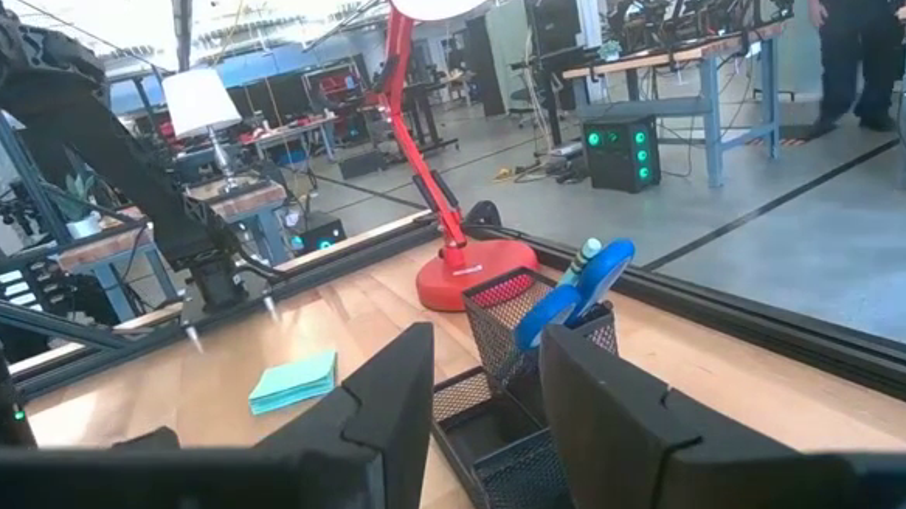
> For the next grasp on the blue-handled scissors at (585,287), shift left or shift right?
The answer is right.
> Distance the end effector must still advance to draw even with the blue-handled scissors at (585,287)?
12.6 centimeters from the fingertips.
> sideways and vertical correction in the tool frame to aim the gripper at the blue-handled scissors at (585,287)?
Go 5.5 centimeters to the right and 3.8 centimeters down.
